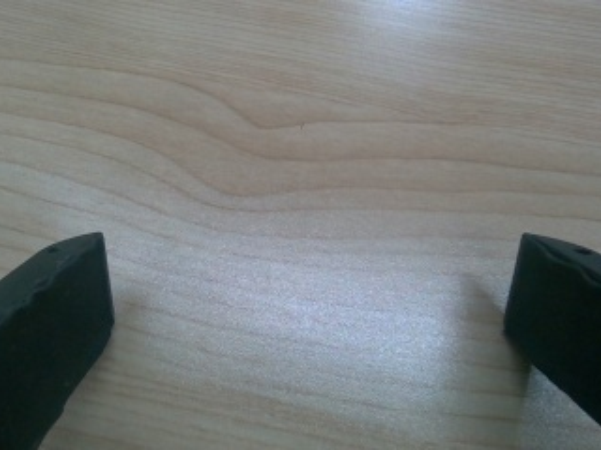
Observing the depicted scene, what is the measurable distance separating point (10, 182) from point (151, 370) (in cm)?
6.9

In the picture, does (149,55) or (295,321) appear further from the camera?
(149,55)

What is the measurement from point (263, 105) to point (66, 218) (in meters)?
0.066

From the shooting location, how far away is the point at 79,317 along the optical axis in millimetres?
70

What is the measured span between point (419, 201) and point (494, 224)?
0.020 meters

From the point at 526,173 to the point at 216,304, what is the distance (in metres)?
0.094

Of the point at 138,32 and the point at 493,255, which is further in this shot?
the point at 138,32

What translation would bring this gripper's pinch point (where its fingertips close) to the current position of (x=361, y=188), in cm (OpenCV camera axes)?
(1.6, -1.7, 0.3)

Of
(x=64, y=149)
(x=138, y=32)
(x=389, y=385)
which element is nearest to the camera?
(x=389, y=385)

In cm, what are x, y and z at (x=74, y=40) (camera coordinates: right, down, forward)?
(-7.8, -6.4, 13.5)

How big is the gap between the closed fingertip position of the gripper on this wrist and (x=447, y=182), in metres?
0.045

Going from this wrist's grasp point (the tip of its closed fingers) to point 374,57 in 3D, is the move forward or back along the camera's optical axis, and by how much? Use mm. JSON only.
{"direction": "forward", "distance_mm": 25}

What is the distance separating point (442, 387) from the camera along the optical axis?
9.4 centimetres

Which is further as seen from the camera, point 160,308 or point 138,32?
point 138,32

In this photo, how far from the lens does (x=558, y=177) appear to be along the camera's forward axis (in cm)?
12.1

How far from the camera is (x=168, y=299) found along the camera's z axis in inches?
3.88

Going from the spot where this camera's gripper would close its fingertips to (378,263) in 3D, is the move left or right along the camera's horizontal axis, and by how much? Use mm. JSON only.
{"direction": "right", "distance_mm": 19}

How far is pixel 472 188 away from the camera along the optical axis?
11.8cm

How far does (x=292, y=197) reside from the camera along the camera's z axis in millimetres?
113

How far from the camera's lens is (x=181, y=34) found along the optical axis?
0.453ft

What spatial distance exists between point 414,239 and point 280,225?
0.116 ft

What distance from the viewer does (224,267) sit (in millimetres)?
103

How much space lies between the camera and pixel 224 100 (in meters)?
0.127

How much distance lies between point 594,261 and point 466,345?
3.6 cm

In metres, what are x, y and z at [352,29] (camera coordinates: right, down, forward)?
(0.018, -0.068, 0.143)

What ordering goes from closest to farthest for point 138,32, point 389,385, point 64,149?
point 389,385 → point 64,149 → point 138,32

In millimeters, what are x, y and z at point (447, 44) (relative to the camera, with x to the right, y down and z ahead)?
(50, -62, 142)
